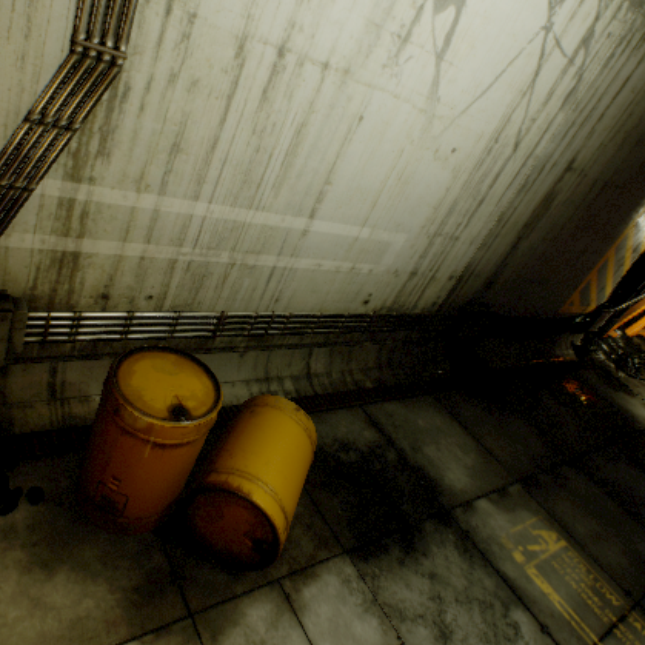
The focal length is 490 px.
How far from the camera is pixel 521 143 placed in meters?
5.82

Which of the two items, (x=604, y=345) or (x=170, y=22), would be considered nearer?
(x=170, y=22)

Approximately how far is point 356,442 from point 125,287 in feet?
10.2

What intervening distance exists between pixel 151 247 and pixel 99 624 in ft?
8.65

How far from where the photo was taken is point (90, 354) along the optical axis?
4.15 m

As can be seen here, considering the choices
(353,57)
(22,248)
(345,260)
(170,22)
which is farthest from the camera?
(345,260)

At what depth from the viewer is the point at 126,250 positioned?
371 centimetres

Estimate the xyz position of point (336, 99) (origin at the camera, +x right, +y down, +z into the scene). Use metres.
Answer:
(0.09, -1.81, 3.97)

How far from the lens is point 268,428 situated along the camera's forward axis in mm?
3983

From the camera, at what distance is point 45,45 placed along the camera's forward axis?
2.56 m

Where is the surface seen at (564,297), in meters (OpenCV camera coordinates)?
(4.32, -0.48, 9.65)

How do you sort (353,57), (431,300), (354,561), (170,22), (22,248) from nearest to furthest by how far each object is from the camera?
(170,22), (22,248), (353,57), (354,561), (431,300)

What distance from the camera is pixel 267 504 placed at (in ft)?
11.2

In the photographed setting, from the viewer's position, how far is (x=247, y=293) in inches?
189

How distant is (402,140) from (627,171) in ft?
15.7

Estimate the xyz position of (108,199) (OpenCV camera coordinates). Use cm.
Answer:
(-155, -89, 336)

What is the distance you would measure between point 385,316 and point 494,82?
9.37 feet

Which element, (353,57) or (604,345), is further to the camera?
(604,345)

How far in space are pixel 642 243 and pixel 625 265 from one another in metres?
0.48

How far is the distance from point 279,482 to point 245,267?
198 cm

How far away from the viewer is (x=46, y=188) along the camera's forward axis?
3055mm

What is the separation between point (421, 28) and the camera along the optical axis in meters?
4.02

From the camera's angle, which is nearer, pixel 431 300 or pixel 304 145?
pixel 304 145
